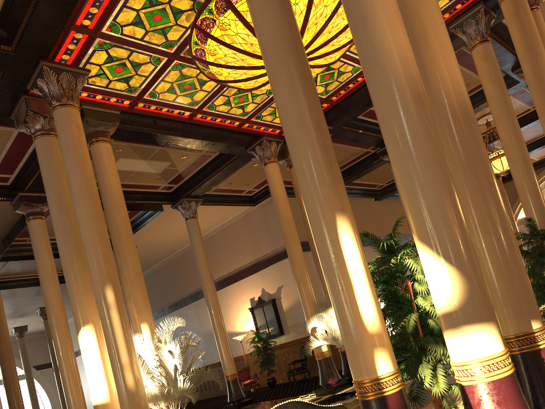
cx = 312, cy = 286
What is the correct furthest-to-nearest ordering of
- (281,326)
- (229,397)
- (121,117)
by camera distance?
(281,326) → (229,397) → (121,117)

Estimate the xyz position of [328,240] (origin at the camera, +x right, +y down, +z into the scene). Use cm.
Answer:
(14, -35, 348)

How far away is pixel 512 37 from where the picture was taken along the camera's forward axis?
22.8 feet

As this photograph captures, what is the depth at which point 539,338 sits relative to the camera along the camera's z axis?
3.42m

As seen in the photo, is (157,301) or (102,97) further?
(157,301)

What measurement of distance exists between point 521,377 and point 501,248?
0.97 metres

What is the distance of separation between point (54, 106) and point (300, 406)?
6.39 m

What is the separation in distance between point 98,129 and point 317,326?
18.3 ft

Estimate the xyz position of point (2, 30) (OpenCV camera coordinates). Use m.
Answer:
(-3.93, -3.25, 5.87)

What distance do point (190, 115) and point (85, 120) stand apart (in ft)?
7.36

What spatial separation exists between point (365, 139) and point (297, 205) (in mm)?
3901

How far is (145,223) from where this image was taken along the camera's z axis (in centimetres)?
1390

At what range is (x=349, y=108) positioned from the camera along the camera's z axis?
1036 centimetres

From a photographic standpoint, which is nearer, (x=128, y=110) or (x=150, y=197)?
(x=128, y=110)

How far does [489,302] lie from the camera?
9.47ft

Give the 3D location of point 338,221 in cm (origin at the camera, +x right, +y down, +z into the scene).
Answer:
(22, -49, 347)

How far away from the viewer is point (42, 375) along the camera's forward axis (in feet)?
96.6

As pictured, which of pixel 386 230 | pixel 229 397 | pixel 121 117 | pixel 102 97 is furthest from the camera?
pixel 386 230

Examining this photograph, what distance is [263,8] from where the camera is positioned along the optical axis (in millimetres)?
3661

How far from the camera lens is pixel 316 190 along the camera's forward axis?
11.5 feet

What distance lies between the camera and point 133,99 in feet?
26.5

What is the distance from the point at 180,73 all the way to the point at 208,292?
6.07 metres

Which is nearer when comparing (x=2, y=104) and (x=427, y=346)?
(x=427, y=346)
